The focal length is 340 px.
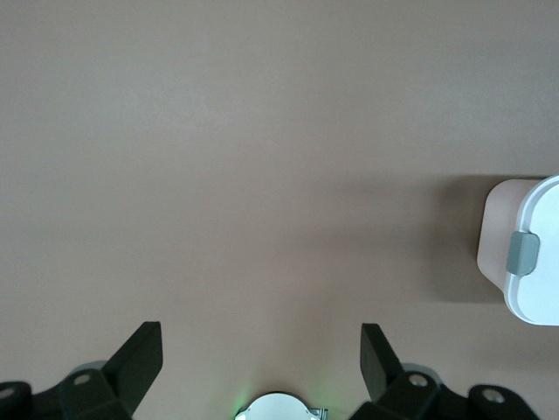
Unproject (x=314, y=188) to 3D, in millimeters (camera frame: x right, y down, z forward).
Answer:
(60, -47, 639)

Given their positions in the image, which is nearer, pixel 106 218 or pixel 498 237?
pixel 498 237

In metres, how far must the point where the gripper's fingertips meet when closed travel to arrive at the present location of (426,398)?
0.09

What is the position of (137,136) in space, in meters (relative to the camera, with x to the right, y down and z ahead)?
(-0.267, -0.143, 0.621)

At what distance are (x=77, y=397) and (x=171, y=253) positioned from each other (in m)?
0.59

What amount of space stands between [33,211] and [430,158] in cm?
76.5

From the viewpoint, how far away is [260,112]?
611 mm

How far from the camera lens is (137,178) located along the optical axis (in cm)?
63.8

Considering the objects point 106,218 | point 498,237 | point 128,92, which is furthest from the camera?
point 106,218

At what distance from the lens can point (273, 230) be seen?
65.7 centimetres

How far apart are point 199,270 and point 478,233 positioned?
1.809ft

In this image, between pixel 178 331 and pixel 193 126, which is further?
pixel 178 331

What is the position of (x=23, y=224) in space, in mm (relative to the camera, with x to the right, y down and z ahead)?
(-510, 21, 659)

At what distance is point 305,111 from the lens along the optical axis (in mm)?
609

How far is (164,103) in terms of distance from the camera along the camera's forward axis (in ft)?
2.00

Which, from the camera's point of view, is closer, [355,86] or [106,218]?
[355,86]

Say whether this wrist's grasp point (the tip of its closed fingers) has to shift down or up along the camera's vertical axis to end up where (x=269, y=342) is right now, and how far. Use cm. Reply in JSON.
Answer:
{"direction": "down", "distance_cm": 20.8}

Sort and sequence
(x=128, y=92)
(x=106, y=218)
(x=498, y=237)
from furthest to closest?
(x=106, y=218) > (x=128, y=92) > (x=498, y=237)

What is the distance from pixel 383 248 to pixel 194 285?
385 millimetres

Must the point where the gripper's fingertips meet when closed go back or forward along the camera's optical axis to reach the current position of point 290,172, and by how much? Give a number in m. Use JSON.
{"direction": "forward", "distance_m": 0.469}

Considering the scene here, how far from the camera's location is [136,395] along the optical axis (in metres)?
0.13

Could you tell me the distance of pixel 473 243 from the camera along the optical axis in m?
0.66

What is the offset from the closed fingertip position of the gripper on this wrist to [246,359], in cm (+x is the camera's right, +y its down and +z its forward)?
(-6.5, 24.7, 55.4)

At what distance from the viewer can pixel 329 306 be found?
0.69 meters

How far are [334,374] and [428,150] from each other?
0.50m

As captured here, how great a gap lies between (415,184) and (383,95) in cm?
17.2

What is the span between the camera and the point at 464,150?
620 millimetres
